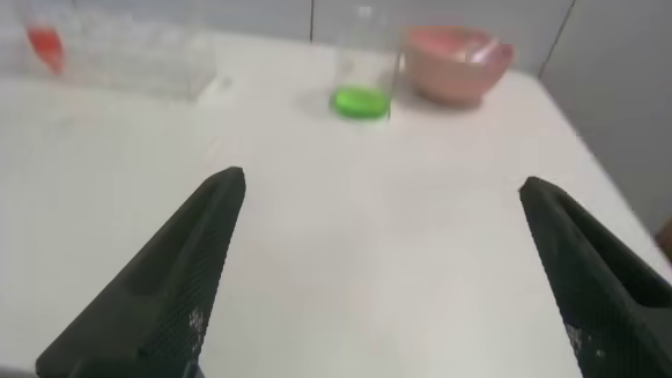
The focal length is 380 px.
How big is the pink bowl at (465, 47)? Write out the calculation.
True size ≈ 12.7 cm
Edges: (406, 66), (509, 66)
Apparent size = 509 − 406 = 103 px
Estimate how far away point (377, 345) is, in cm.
23.9
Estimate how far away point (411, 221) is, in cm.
32.9
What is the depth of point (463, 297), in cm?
27.4
